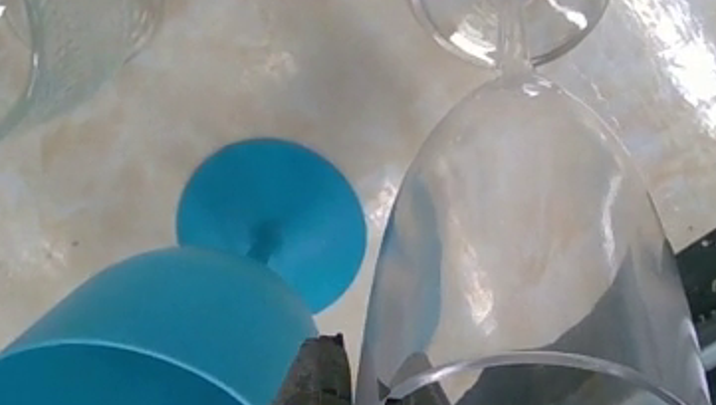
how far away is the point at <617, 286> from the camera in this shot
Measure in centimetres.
12.7cm
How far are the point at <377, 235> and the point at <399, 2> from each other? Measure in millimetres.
88mm
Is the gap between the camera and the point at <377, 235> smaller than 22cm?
no
